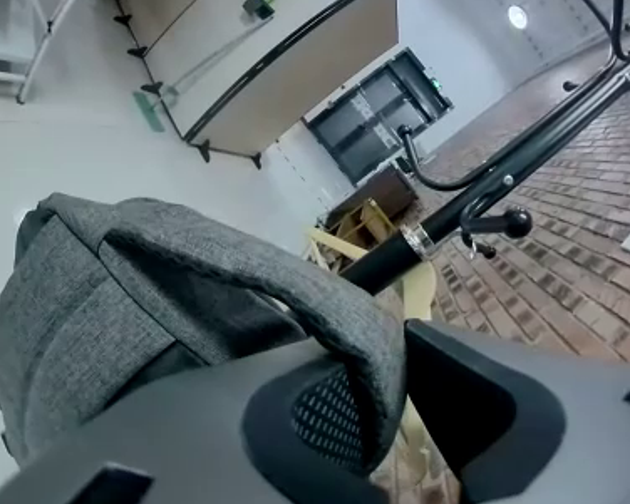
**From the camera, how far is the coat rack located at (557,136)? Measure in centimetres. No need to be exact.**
Approx. 18 cm

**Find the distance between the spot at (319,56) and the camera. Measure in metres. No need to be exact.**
Approx. 1.45 m

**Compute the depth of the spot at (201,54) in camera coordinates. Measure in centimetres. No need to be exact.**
Approx. 136 cm

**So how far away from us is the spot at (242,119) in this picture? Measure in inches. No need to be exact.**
Approx. 68 in

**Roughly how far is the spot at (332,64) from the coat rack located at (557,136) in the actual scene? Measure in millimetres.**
Approx. 1920 mm

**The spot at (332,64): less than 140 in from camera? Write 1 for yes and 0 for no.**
1

